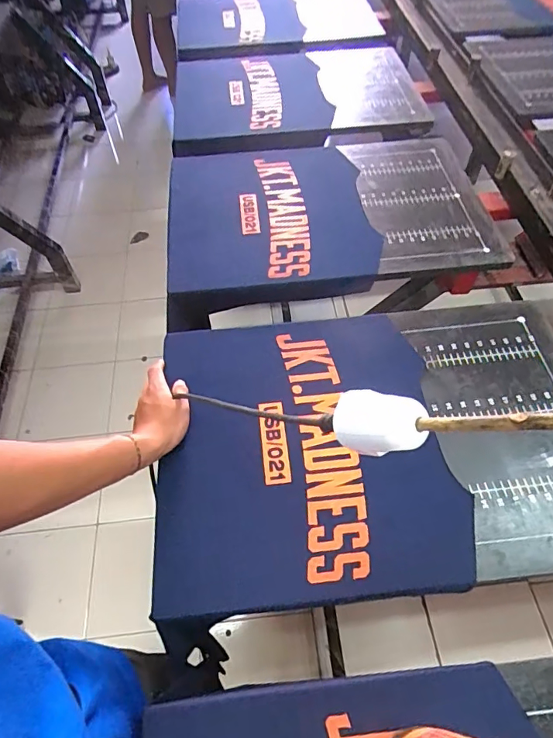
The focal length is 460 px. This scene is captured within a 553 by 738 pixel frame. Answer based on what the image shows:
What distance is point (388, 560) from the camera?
53.2 cm

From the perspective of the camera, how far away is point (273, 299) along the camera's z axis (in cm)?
82.8

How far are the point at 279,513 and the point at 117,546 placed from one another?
1.129m

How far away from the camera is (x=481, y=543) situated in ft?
1.790

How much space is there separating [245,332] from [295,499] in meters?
0.278

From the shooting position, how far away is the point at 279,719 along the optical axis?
0.460 meters

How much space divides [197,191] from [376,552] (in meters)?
0.775

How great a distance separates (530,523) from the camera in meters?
0.558

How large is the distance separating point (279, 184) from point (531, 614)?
52.39 inches

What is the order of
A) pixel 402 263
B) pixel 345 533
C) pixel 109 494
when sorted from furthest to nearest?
pixel 109 494, pixel 402 263, pixel 345 533

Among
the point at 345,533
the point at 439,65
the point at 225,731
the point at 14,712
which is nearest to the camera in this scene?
the point at 14,712

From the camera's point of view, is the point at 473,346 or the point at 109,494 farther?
the point at 109,494

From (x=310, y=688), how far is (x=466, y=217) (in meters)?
0.796

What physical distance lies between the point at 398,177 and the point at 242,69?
1.958 feet

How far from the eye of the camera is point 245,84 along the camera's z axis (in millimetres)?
1206

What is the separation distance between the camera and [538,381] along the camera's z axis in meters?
0.665

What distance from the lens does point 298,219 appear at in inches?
34.97

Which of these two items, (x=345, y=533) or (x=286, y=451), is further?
(x=286, y=451)

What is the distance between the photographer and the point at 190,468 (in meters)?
0.630

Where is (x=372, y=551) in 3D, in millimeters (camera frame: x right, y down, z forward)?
(112, 212, 538)

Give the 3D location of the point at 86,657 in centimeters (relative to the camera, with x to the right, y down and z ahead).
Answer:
(-20.1, 30.5, 49.0)

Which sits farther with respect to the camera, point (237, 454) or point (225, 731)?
point (237, 454)

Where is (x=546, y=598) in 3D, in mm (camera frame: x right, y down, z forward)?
(764, 650, 1310)
